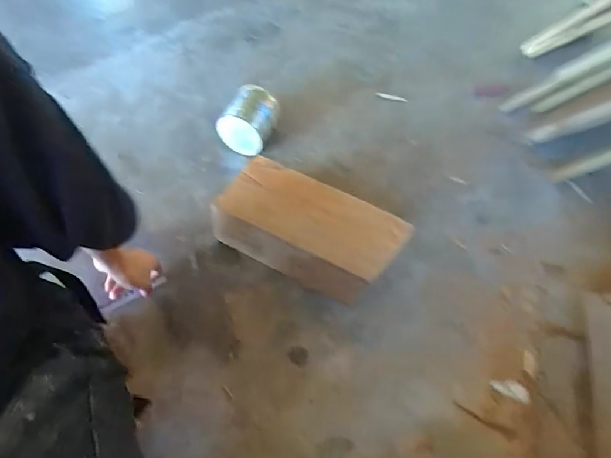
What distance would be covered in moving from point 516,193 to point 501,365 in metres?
0.387

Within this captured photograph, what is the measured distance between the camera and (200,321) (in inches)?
28.65

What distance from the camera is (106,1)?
1.311m

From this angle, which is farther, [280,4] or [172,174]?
[280,4]

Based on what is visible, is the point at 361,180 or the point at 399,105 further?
the point at 399,105

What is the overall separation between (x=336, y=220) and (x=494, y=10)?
94.5 cm

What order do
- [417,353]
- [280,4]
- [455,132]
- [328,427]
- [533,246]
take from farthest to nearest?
[280,4] > [455,132] > [533,246] > [417,353] > [328,427]

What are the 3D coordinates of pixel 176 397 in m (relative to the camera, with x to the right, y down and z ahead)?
(-0.196, 0.256, 0.651)

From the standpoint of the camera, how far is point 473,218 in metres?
0.889

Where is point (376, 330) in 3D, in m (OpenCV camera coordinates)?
(0.122, 0.174, 0.738)

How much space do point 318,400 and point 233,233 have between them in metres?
0.315

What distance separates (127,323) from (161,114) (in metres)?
0.556

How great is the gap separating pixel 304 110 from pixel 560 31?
722 mm

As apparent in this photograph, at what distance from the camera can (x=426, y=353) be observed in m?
0.719

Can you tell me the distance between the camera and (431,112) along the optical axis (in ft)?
3.746

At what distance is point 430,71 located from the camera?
1207 mm

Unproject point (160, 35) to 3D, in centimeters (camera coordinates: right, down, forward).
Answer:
(-42.0, -56.1, 124.1)

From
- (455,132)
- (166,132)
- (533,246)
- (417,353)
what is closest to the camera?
(417,353)

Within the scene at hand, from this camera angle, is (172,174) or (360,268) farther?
(172,174)

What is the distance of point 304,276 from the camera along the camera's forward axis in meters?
0.737

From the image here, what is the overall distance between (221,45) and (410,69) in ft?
1.770

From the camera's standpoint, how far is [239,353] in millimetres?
705

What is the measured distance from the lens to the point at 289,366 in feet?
2.282
